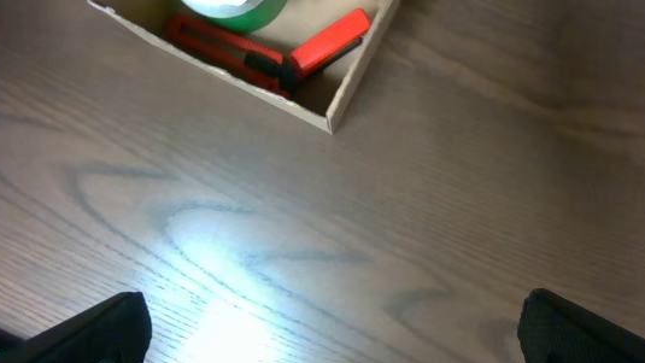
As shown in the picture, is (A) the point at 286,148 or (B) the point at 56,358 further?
(A) the point at 286,148

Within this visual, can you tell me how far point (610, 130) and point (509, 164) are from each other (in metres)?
0.10

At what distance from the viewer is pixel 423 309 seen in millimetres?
363

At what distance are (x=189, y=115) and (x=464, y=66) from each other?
0.854 feet

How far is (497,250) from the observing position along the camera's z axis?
1.177 feet

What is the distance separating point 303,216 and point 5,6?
0.35 meters

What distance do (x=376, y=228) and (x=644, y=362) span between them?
304mm

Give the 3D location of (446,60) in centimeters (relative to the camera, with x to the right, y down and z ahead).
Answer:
(11.5, -11.2, 35.8)

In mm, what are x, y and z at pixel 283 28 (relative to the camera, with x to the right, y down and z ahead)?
(-36, -143, 364)

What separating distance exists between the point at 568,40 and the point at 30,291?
56.0 cm

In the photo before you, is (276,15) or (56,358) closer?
(56,358)

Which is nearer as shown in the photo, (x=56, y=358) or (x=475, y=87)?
(x=56, y=358)

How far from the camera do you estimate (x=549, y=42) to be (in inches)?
13.91

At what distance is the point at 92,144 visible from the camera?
374mm

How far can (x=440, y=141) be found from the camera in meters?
0.36

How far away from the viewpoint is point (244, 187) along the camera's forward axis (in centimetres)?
36.9

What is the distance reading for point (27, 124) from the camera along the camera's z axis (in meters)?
0.38

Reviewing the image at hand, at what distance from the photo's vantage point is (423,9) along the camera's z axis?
358 mm

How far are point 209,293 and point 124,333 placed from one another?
0.991ft

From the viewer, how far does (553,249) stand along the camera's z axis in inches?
14.01

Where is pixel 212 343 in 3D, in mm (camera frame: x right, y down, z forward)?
(-103, 153, 373)
